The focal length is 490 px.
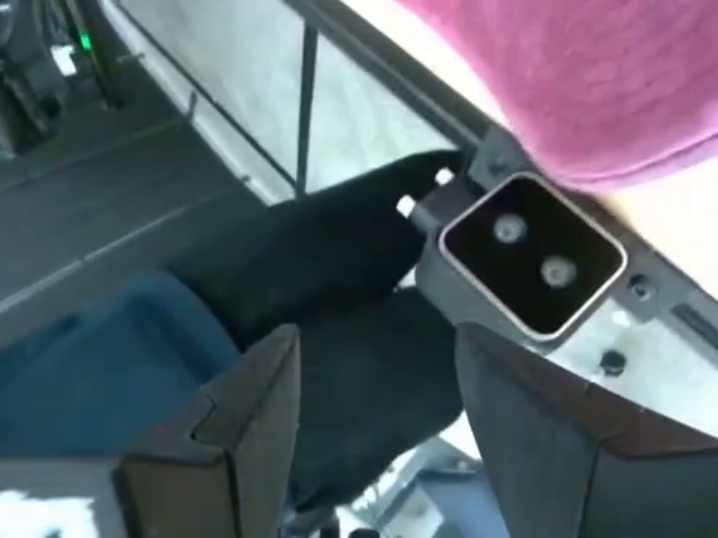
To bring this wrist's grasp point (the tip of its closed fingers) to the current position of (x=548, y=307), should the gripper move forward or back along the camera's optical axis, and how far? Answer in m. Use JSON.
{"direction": "forward", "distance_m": 0.024}

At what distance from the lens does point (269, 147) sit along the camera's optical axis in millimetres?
2271

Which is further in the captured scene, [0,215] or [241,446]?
[0,215]

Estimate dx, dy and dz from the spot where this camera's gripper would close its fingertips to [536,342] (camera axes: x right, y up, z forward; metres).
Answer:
(0.040, -0.002, 0.021)

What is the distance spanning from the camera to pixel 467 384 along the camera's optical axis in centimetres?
9.9

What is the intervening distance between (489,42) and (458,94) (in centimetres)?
2.6

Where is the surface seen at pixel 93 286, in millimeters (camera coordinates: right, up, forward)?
(-1277, -83, 2284)

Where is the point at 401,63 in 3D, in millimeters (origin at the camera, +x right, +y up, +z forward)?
(16, 77, 182)

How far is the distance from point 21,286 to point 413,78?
2589 millimetres

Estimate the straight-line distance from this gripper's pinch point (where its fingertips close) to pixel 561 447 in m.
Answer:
0.048

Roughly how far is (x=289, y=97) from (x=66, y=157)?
1440 mm

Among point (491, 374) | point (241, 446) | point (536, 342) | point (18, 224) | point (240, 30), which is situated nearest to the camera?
point (241, 446)

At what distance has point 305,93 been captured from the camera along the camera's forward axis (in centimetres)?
179.1

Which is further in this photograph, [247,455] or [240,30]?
[240,30]

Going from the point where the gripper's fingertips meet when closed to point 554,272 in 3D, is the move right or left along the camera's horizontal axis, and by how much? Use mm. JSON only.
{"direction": "right", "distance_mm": 48}

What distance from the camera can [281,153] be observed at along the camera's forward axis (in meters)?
2.204

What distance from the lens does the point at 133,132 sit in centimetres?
266.7

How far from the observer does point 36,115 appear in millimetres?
452

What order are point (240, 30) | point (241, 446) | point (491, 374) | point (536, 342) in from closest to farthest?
1. point (241, 446)
2. point (491, 374)
3. point (536, 342)
4. point (240, 30)

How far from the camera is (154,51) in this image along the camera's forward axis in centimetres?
273.4

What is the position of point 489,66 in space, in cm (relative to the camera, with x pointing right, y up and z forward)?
(4.0, 6.2, 14.9)

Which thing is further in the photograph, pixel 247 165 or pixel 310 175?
pixel 247 165

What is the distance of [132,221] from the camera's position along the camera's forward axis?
245.8 cm

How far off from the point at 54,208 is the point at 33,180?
209 mm

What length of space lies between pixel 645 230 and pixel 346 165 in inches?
68.23

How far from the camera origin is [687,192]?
0.429 ft

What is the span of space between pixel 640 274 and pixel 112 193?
2750mm
